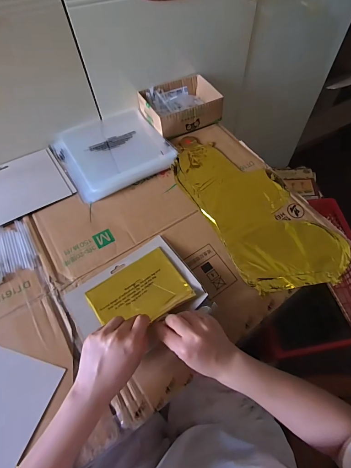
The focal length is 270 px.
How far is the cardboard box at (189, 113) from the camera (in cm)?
70.7
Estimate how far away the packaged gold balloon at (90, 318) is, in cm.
45.3
